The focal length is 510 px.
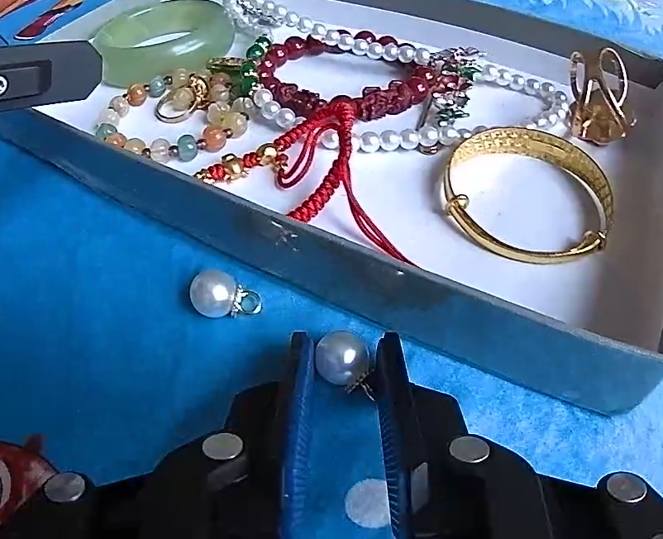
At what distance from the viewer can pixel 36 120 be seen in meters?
0.167

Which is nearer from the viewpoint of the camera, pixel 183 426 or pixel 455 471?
pixel 455 471

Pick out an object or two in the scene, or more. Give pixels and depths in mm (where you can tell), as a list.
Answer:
- green jade bangle [166, 38]
- red cord bracelet [345, 118]
- pearl necklace [513, 82]
- gold bangle [530, 197]
- shallow grey box [422, 317]: 124 mm
- pearl earring [341, 356]: 123 mm

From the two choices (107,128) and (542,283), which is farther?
(107,128)

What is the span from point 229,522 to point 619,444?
0.329 feet

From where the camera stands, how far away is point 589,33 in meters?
0.197

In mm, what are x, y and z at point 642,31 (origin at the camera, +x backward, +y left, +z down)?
(-283, -221, -165)

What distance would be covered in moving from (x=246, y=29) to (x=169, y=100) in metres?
0.073

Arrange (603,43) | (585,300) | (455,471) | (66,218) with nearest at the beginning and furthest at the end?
(455,471) → (585,300) → (66,218) → (603,43)

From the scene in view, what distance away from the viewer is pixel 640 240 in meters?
0.153

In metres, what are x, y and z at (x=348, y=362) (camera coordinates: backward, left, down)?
(-0.123, -0.004, 0.023)

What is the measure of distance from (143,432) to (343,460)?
0.052 metres

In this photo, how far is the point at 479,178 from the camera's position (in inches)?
6.92

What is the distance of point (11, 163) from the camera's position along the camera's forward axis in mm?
198

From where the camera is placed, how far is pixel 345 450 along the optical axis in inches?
4.69

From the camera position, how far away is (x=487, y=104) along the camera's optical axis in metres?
0.208

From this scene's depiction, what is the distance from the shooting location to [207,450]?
0.080m

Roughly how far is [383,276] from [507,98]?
0.137m
